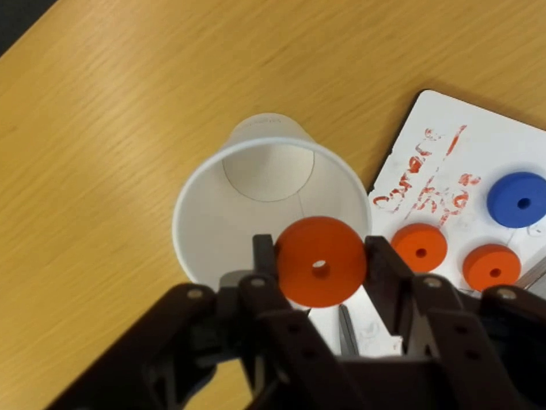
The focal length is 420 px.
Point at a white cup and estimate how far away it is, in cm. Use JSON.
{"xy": [219, 225], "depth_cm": 23.7}
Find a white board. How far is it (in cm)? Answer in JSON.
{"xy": [484, 133], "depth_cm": 26.4}
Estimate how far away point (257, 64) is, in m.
0.262
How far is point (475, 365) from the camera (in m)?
0.085
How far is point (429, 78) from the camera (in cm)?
25.9
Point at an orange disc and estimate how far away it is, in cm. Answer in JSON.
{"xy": [319, 240], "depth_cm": 16.1}
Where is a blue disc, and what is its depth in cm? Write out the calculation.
Location: (512, 197)
Opposite edges: (520, 172), (520, 228)
Apparent size = 228 − 172 = 56 px
Real size ≈ 3.7 cm
Distance from the camera = focal length × real size / apparent size = 420 × 3.7 / 56 = 27.8 cm
